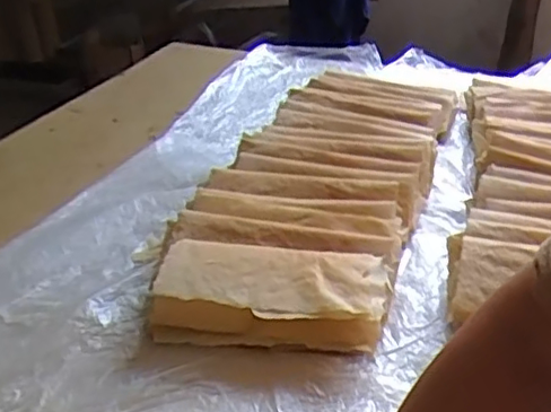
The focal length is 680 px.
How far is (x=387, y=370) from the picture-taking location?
70.5 centimetres

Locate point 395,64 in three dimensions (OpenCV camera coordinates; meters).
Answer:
(0.286, -0.335, 1.607)

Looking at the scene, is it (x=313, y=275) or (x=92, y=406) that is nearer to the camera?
(x=92, y=406)

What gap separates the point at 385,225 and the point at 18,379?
1.513ft

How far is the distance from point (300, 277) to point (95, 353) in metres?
0.236

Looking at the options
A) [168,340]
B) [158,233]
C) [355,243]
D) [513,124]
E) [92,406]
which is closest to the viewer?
[92,406]

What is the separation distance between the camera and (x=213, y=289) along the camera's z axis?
73.4cm

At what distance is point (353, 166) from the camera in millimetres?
1000

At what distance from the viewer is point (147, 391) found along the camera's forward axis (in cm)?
67.5

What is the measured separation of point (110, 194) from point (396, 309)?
0.479 metres

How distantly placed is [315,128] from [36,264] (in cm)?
50.0

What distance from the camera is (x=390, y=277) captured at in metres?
0.776

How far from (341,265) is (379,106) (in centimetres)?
56.0

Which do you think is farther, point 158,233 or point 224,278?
point 158,233

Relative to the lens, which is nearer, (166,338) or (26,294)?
(166,338)

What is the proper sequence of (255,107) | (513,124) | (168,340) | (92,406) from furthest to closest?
(255,107) > (513,124) > (168,340) > (92,406)

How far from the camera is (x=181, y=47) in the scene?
178.3 centimetres

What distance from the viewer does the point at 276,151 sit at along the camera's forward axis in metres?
1.052

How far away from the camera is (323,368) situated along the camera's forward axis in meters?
0.701

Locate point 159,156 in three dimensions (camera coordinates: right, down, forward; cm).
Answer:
(-19.4, -8.3, 115.2)

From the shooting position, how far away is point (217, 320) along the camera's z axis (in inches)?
28.74

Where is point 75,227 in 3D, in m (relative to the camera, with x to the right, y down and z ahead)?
(-0.276, 0.030, 0.950)

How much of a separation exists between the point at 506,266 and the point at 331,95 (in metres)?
0.604
